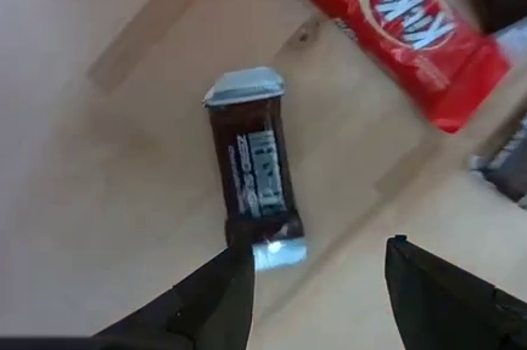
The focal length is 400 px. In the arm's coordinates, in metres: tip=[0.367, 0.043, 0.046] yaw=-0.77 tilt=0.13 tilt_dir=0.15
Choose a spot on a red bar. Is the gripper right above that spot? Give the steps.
Red bar: at (416, 30)
Spot straight below the gripper: (300, 200)
Gap right in the image ≈ 0.039 m
Gap up in the image ≈ 0.064 m
Image right, in the arm's axes = (cos(yaw), sin(yaw)) = (cos(-0.77), sin(-0.77)) = (0.718, -0.696)
Image up, in the arm's axes = (-sin(yaw), cos(yaw)) = (0.696, 0.718)
Move = gap right · image right + gap up · image up = 0.039 · (0.718, -0.696) + 0.064 · (0.696, 0.718) = (0.073, 0.019) m
New position = tip + move = (0.367, 0.043) + (0.073, 0.019) = (0.440, 0.062) m
Length of the move = √(0.073² + 0.019²) = 0.075 m
Lined up (within 0.02 m)? 0.075 ≥ 0.02, so no
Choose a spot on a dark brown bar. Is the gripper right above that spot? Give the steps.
Dark brown bar: at (256, 182)
Spot straight below the gripper: (300, 200)
Gap right in the image ≈ -0.018 m
Gap up in the image ≈ 0.009 m
Image right, in the arm's axes = (cos(yaw), sin(yaw)) = (cos(-0.77), sin(-0.77)) = (0.718, -0.696)
Image up, in the arm's axes = (-sin(yaw), cos(yaw)) = (0.696, 0.718)
Move = gap right · image right + gap up · image up = -0.018 · (0.718, -0.696) + 0.009 · (0.696, 0.718) = (-0.007, 0.019) m
New position = tip + move = (0.367, 0.043) + (-0.007, 0.019) = (0.360, 0.062) m
Length of the move = √((-0.007)² + 0.019²) = 0.02025 m
Lined up (within 0.02 m)? 0.02025 ≥ 0.02, so no
